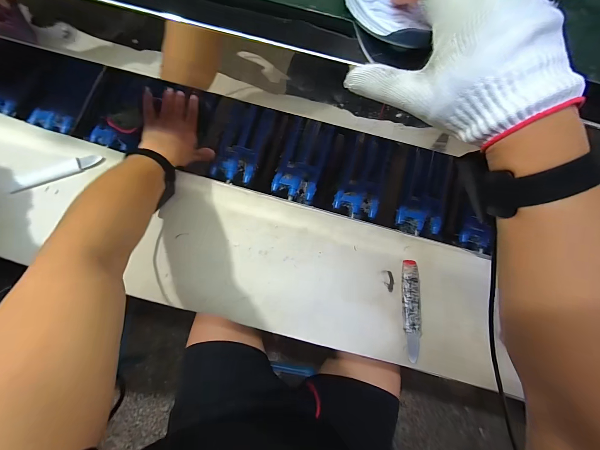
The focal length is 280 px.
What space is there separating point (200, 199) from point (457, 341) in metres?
0.51

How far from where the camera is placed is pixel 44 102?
63.1 centimetres

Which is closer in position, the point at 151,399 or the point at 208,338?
the point at 208,338

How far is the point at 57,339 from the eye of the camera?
21.8 centimetres

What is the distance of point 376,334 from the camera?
1.578ft

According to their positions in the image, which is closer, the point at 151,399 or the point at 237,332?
the point at 237,332

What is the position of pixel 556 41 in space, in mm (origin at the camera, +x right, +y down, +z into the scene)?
(178, -127, 193)

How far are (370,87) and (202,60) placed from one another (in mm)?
326

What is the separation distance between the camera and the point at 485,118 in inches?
7.95

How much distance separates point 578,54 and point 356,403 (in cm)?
67.5

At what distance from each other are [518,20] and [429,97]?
6.5 cm

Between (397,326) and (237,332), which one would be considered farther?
(237,332)

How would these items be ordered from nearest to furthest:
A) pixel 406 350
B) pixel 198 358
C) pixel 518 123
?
1. pixel 518 123
2. pixel 406 350
3. pixel 198 358

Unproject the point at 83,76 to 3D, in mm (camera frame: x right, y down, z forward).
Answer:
(-491, -337, 631)

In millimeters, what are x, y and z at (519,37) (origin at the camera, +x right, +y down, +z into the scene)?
(143, -122, 181)

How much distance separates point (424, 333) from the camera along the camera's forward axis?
0.50 m

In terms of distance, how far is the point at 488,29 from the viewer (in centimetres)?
18.5

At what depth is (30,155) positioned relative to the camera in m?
0.52

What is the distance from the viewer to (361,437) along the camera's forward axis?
0.59 metres

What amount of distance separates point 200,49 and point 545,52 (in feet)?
1.39

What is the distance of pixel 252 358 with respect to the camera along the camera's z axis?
0.69 metres

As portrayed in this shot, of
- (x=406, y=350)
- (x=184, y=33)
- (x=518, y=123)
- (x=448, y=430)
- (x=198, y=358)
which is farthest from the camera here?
(x=448, y=430)

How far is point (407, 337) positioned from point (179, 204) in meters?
0.47
